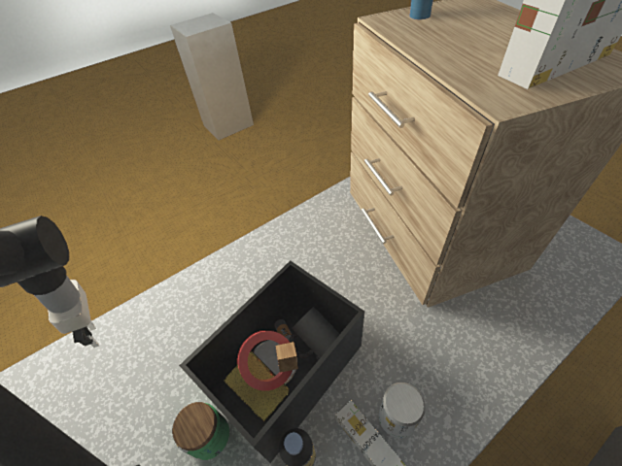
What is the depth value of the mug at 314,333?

723 mm.

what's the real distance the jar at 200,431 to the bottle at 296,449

183 mm.

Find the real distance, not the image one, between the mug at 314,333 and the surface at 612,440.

1278 mm.

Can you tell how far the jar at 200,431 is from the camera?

622 mm.

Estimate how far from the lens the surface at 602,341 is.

1497 mm.

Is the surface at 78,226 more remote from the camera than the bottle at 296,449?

Yes.

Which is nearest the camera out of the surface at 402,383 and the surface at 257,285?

The surface at 402,383.

